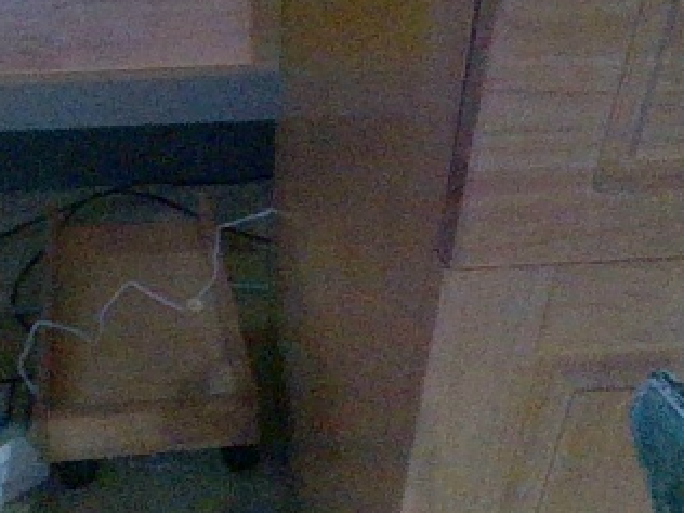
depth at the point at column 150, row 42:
34.5 centimeters
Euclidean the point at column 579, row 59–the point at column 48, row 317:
84.5 centimeters
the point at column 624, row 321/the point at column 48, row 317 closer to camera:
The point at column 624, row 321
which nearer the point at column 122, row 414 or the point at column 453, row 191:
The point at column 453, row 191
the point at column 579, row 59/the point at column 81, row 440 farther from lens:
The point at column 81, row 440
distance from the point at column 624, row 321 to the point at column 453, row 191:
12.8 centimeters
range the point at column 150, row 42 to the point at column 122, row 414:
68.4 centimeters
